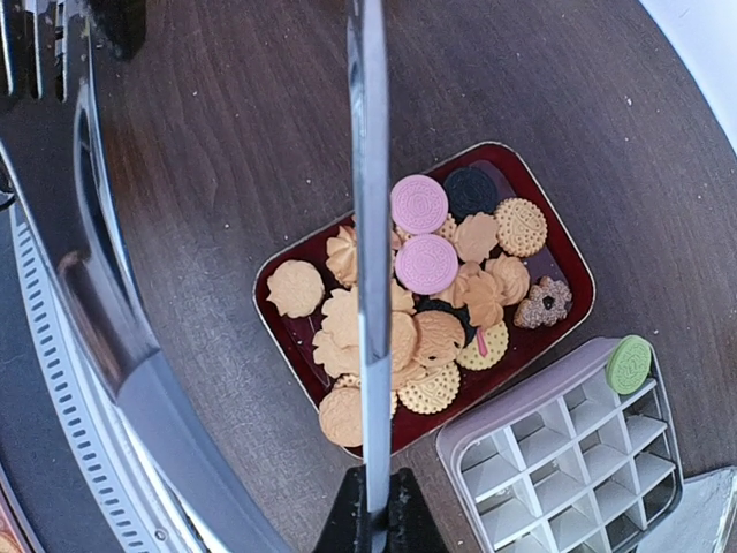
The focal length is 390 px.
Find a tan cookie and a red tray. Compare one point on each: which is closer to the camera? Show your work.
Tan cookie: at (295, 285), depth ≈ 27.3 cm
Red tray: at (559, 259), depth ≈ 30.3 cm
Comparison: 27.3 < 30.3
Closer to the camera: tan cookie
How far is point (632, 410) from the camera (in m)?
0.285
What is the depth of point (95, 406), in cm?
26.0
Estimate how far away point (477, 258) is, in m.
0.290
